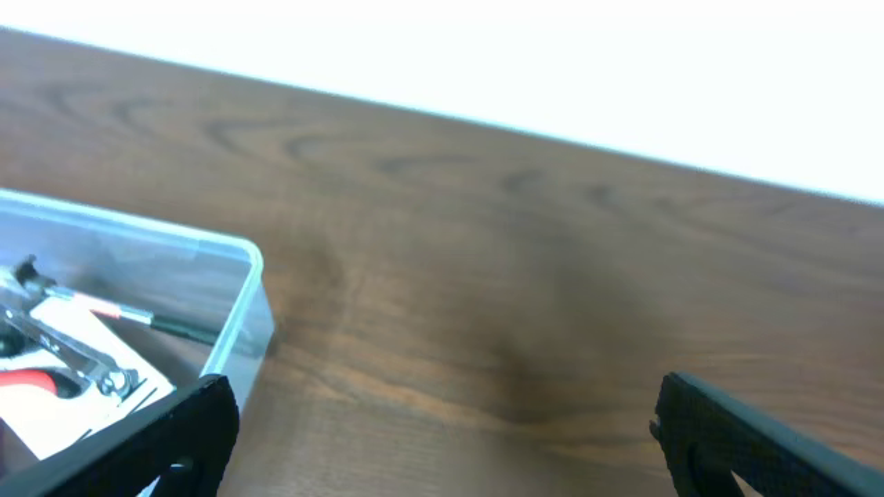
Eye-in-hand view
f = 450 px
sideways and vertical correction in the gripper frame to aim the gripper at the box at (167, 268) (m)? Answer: left by 0.199 / down by 0.078
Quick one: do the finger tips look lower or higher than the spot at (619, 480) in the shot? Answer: higher
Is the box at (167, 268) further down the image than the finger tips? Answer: no
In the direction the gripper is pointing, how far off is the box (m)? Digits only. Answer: 0.216
